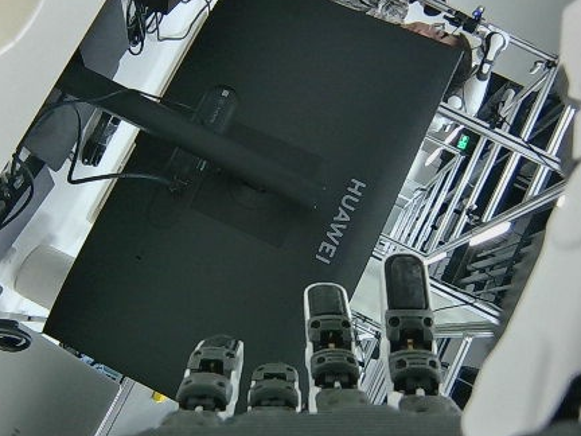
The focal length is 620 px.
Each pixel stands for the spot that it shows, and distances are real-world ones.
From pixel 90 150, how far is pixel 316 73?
336mm

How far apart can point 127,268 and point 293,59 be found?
12.87 inches

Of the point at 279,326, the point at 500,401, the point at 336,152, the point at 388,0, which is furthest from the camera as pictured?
the point at 388,0

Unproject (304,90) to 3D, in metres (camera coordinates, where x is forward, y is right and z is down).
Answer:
(0.771, 0.017, -0.156)

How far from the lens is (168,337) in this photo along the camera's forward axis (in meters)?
0.709

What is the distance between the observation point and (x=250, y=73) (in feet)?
2.562

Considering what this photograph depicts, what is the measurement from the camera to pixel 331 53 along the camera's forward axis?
78.4 centimetres

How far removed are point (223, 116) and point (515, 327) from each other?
687mm

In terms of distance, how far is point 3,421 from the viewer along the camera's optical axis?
0.831 m

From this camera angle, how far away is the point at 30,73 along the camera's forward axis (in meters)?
0.516

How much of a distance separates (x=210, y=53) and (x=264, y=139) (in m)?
0.138

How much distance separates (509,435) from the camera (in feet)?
0.310

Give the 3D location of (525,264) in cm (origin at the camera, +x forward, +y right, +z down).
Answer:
(10.8, 4.0, 0.8)

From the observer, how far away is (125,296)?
2.372ft

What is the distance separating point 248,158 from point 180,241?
14.1 centimetres

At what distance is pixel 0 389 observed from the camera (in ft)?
2.758

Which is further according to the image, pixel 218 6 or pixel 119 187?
pixel 218 6

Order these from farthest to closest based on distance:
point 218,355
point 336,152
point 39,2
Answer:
point 336,152
point 39,2
point 218,355

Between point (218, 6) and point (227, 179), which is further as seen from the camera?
point (218, 6)

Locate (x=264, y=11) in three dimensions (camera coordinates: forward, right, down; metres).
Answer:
(0.806, -0.034, -0.264)

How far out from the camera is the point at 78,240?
1.017m

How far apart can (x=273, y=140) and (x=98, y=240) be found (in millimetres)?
241

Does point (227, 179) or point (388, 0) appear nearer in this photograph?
point (227, 179)
